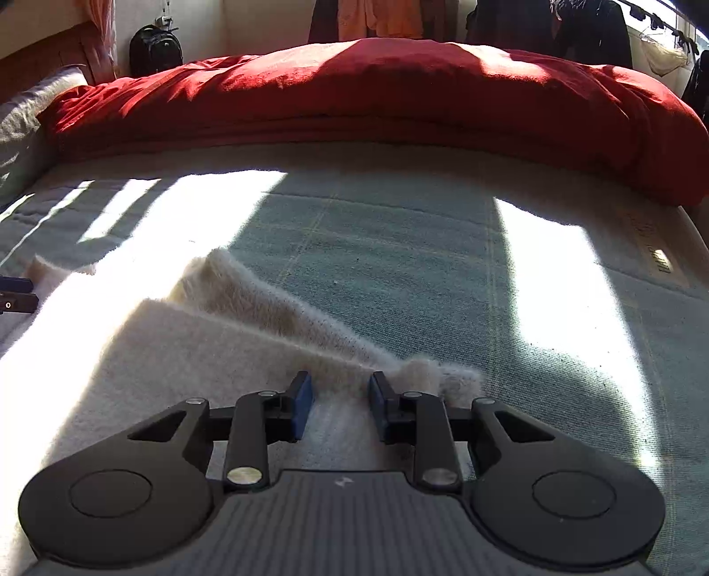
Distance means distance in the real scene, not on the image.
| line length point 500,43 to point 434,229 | 1.001 m |
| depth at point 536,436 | 0.071 m |
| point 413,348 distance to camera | 0.201 m |
